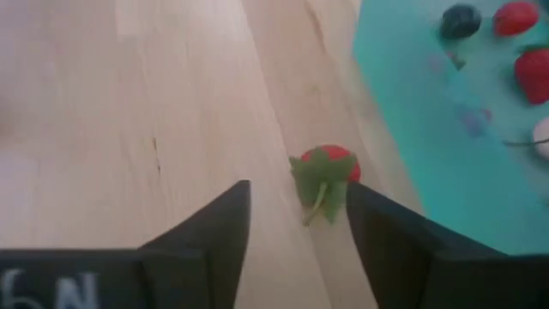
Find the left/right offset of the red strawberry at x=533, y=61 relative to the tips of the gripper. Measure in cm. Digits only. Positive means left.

-15.5

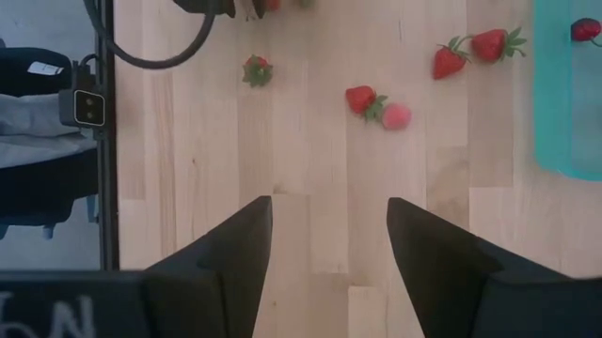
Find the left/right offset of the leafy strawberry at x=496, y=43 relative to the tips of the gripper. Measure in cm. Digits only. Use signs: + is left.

-20.0

